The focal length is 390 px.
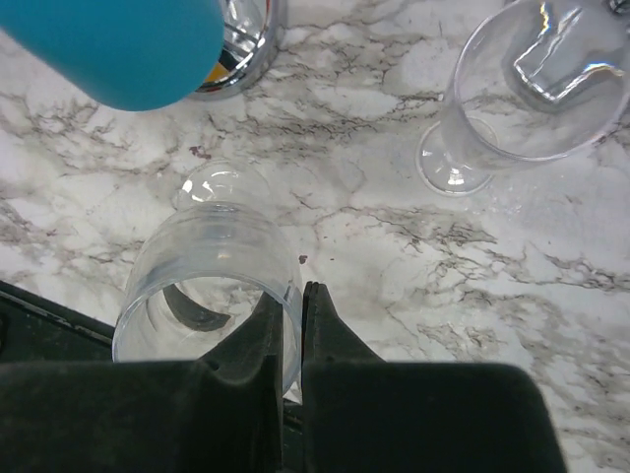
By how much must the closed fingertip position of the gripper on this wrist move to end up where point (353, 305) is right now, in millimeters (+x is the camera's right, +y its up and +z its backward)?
(39, -42, -210)

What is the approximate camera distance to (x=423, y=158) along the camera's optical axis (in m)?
0.333

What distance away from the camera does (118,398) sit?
0.032 metres

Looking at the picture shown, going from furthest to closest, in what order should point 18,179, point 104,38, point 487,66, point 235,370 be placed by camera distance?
point 18,179 > point 487,66 > point 104,38 > point 235,370

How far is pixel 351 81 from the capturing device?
13.43 inches

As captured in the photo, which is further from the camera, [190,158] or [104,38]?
[190,158]

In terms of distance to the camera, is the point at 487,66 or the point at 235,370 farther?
the point at 487,66

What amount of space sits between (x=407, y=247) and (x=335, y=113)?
0.136m

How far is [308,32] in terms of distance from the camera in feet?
1.133

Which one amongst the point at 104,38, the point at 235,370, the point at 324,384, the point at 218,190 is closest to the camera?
the point at 324,384

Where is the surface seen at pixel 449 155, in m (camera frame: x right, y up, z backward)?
(0.112, 0.072, -0.329)

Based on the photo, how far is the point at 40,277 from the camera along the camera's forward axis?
0.437 meters

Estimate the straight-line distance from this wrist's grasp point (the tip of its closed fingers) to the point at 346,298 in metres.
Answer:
0.216

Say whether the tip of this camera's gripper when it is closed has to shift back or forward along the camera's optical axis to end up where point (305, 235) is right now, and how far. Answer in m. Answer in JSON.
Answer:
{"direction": "forward", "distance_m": 0.214}

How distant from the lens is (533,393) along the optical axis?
0.032m

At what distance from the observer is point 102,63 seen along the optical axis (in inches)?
5.69

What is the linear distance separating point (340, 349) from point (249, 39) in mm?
340

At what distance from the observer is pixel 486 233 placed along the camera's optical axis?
32.8cm

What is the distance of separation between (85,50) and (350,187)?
0.242 meters

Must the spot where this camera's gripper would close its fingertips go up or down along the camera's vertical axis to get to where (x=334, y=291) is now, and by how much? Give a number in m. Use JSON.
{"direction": "down", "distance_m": 0.029}

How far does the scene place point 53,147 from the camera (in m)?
0.417

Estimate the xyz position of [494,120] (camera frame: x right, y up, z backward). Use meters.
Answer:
(0.147, 0.098, -0.318)

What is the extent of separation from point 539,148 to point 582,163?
0.113 ft

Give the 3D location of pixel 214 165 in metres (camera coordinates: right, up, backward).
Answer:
(-0.102, 0.073, -0.377)

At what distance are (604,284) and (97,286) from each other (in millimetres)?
489

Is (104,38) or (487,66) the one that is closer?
(104,38)

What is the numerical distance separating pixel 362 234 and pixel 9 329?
437 mm
